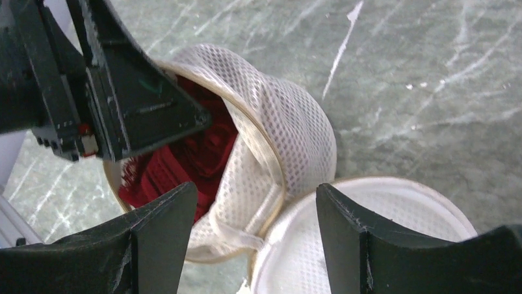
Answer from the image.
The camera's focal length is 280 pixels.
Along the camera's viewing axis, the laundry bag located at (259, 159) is 6.9 in out.
